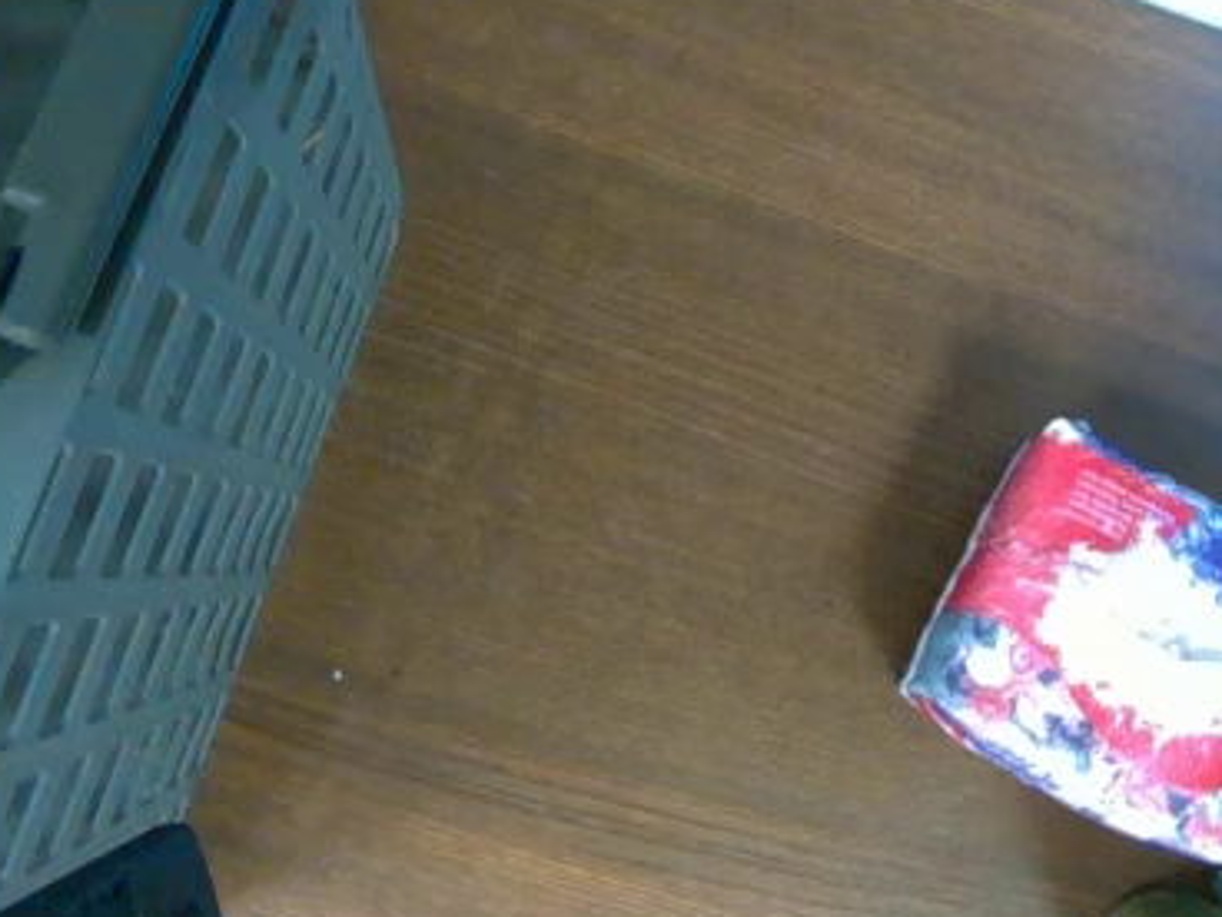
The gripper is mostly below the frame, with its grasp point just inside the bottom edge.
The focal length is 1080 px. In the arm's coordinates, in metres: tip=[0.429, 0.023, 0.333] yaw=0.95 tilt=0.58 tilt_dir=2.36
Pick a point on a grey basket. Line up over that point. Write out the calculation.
Grey basket: pixel (81, 220)
Going straight down, the gripper lands at: (666, 680)
Error right in the picture ≈ -0.104 m
Error up in the picture ≈ 0.088 m
Picture right, in the arm's axes = (cos(yaw), sin(yaw)) = (cos(0.95), sin(0.95)) = (0.582, 0.813)
Picture up, in the arm's axes = (-sin(yaw), cos(yaw)) = (-0.813, 0.582)
Move = error right * picture right + error up * picture up = -0.104 * (0.582, 0.813) + 0.088 * (-0.813, 0.582) = (-0.132, -0.033) m
New position = tip + move = (0.429, 0.023) + (-0.132, -0.033) = (0.297, -0.010) m
Distance to move = sqrt((-0.132)^2 + (-0.033)^2) = 0.136 m
Lined up to begin with (within 0.02 m)? 0.136 >= 0.02, so no
